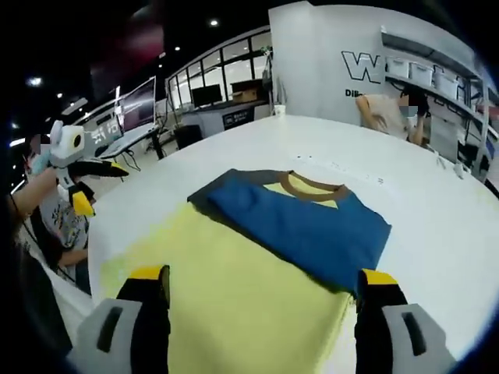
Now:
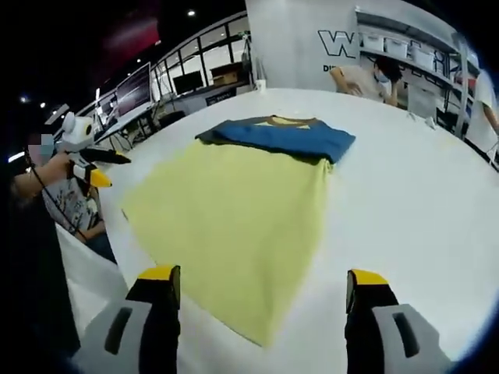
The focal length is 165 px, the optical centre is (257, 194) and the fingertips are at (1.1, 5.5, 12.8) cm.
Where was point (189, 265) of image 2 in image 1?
out of view
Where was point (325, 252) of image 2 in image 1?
out of view
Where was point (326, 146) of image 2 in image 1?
[355, 254]
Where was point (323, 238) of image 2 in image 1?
out of view
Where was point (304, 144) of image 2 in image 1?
[325, 247]
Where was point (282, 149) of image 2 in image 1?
[294, 258]
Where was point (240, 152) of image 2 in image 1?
[241, 243]
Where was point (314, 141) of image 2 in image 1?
[340, 241]
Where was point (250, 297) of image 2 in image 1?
out of view
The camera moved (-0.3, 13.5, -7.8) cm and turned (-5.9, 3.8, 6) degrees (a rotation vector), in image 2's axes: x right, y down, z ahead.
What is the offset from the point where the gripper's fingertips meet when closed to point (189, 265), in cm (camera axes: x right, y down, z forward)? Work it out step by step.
Same point in image 1: out of view, so can't triangulate
Depth by eye ~ 15.1 cm
Right of the camera ~ -7.2 cm
Down from the camera ~ 7.4 cm
Offset = (right, down, depth) - fingertips = (-7.2, 7.4, 15.1) - (1.1, 5.5, 12.8) = (-8.3, 1.9, 2.3) cm
Would closing now pinch that exact spot? no
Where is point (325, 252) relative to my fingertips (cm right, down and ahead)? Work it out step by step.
Same point in image 1: out of view, so can't triangulate
Depth by eye ~ 14.5 cm
Right of the camera ~ 6.6 cm
Down from the camera ~ 5.6 cm
Offset = (right, down, depth) - fingertips = (6.6, 5.6, 14.5) - (1.1, 5.5, 12.8) = (5.5, 0.1, 1.7) cm
Would closing now pinch that exact spot? no
